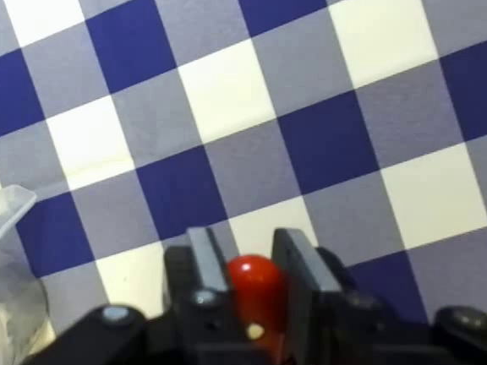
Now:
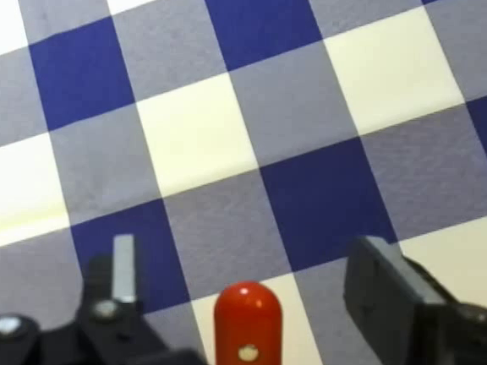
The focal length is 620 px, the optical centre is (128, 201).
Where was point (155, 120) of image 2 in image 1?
[194, 81]
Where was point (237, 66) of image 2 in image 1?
[257, 32]
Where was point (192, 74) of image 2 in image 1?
[221, 41]
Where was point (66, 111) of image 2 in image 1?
[122, 76]
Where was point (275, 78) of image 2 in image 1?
[288, 43]
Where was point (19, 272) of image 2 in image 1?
[100, 203]
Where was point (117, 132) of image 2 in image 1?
[165, 93]
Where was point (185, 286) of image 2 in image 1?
[224, 209]
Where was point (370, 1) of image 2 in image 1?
out of view
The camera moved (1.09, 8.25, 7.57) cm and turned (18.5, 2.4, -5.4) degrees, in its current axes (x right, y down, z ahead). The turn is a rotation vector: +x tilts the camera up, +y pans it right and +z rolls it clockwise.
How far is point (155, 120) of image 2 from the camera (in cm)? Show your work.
Match in image 1: (194, 81)
Lens distortion: small
With the camera's turn undone = (194, 81) rotated by (-18.5, -2.4, 5.4) degrees = (169, 288)
Parallax in y = 288 - 120 = 168 px
Pixels from centre = 288 - 201 = 87 px
Depth = (focal length · move down - pixels from centre · move ahead) / parallax = (620 · 8.25 - 87 · 7.57) / 168 = (5115 - 658.59) / 168 = 4456.41 / 168 = 26.5 cm
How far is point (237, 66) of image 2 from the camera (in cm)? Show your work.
Match in image 1: (257, 32)
Lens distortion: small
With the camera's turn undone = (257, 32) rotated by (-18.5, -2.4, 5.4) degrees = (232, 248)
Parallax in y = 248 - 66 = 182 px
Pixels from centre = 248 - 201 = 47 px
Depth = (focal length · move down - pixels from centre · move ahead) / parallax = (620 · 8.25 - 47 · 7.57) / 182 = (5115 - 355.79) / 182 = 4759.21 / 182 = 26.1 cm
